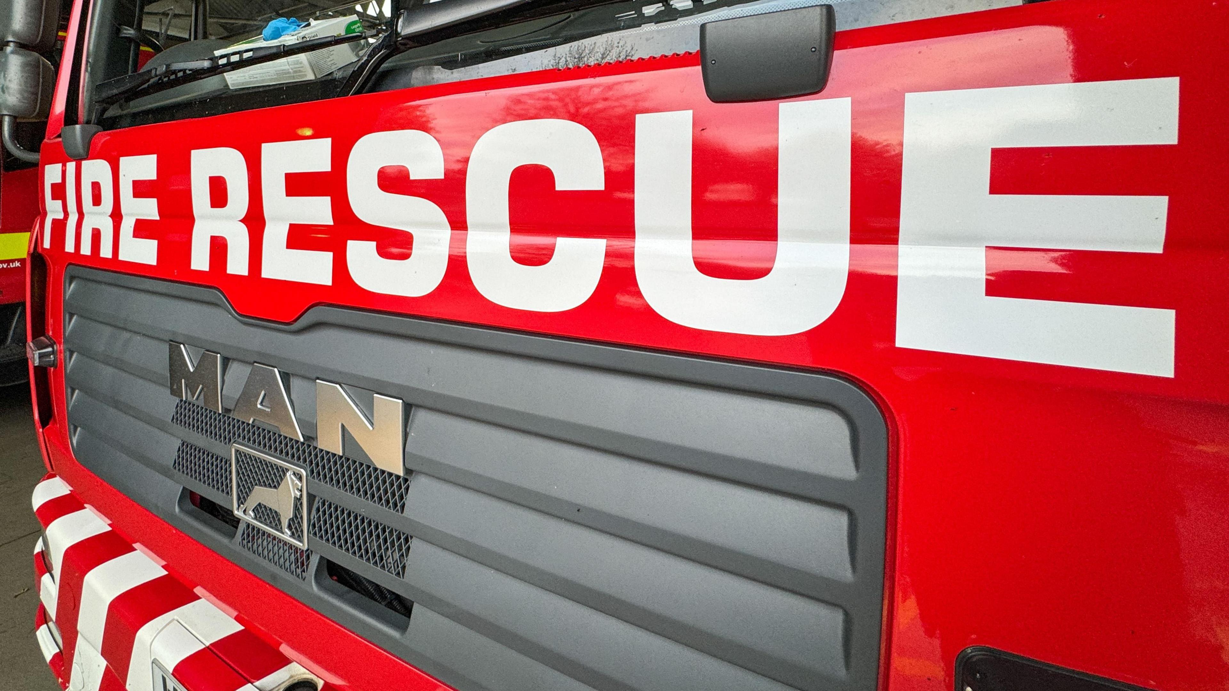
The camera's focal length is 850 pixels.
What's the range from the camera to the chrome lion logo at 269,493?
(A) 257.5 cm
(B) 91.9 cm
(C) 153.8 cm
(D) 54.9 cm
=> C
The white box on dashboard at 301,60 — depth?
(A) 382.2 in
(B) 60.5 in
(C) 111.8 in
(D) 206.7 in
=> B
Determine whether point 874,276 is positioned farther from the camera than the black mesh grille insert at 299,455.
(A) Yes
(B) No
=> B
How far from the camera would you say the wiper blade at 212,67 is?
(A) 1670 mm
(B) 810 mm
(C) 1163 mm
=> A
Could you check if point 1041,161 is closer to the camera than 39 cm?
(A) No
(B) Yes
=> A
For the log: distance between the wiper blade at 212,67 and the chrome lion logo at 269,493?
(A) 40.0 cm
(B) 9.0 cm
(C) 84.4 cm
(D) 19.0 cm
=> C
